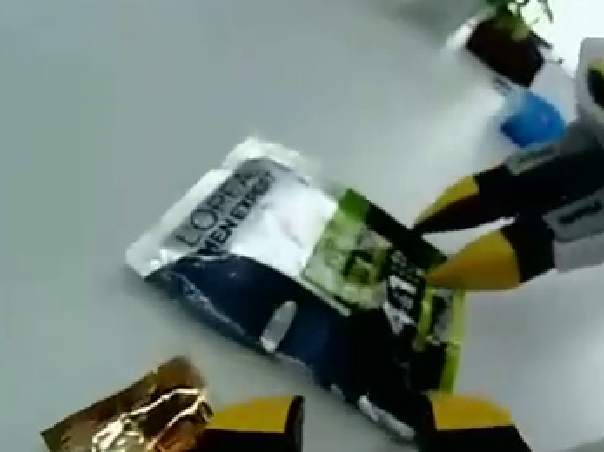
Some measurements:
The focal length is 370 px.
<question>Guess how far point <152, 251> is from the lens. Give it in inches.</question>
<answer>5.6</answer>
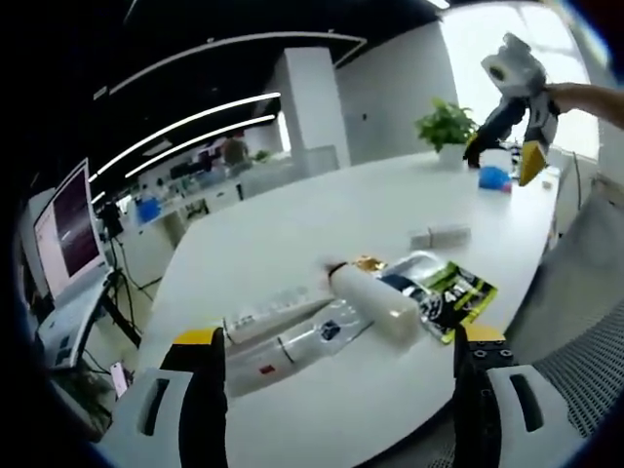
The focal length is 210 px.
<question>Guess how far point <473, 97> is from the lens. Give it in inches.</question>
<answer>55.9</answer>
